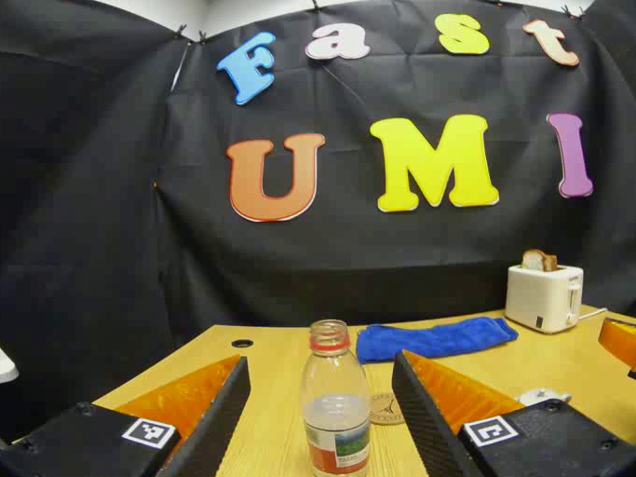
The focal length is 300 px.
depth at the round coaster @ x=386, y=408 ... 13 in.
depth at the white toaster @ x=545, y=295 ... 18 in.
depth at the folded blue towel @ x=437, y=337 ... 20 in.
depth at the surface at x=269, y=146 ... 30 in.
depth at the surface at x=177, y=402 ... 4 in.
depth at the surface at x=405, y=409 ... 4 in.
